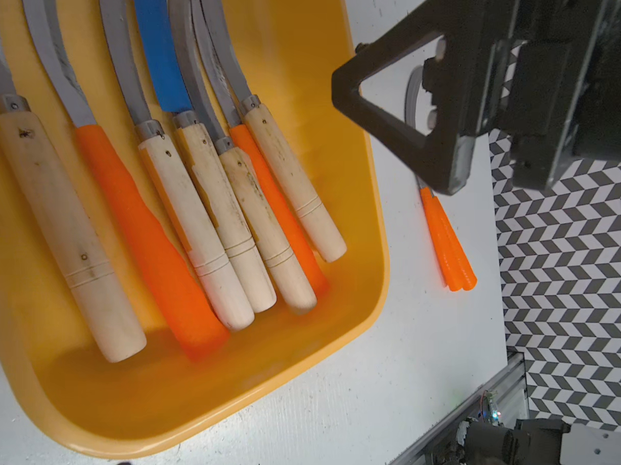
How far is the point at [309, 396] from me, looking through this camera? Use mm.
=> about 308 mm
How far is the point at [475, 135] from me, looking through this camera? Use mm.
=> about 148 mm
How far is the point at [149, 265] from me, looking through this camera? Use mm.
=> about 203 mm
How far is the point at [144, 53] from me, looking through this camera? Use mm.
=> about 226 mm
